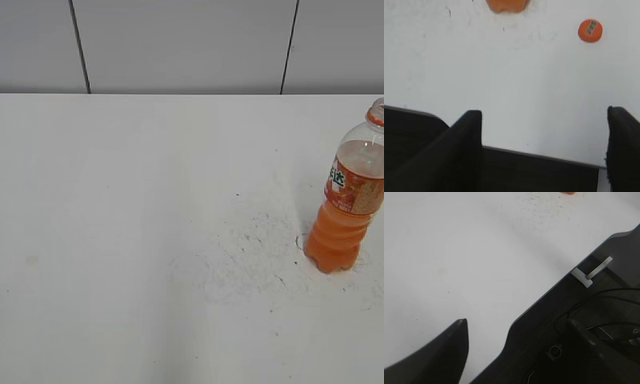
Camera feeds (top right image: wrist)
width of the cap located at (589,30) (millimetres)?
Roughly 30 mm.
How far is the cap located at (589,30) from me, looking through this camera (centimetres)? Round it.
The cap located at (589,30) sits about 37 cm away.
